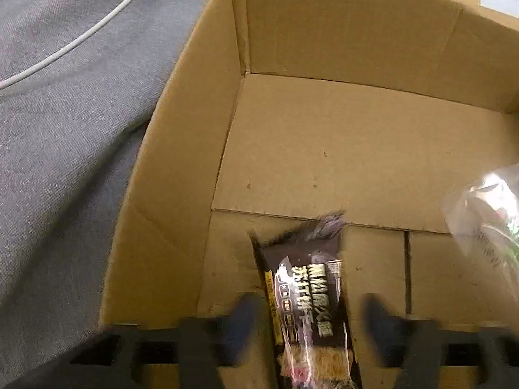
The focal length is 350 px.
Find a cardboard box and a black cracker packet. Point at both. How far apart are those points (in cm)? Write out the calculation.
Cardboard box: pixel (311, 94), depth ≈ 27.8 cm
Black cracker packet: pixel (298, 266), depth ≈ 20.0 cm
Offset across the image ≈ 13.0 cm
Depth offset = 27.8 - 20.0 = 7.8 cm
Total distance = √(offset across the image² + depth offset²) = √(13.0² + 7.8²) = 15.2 cm
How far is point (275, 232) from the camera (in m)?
0.228
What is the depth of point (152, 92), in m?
0.182
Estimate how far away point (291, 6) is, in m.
0.221
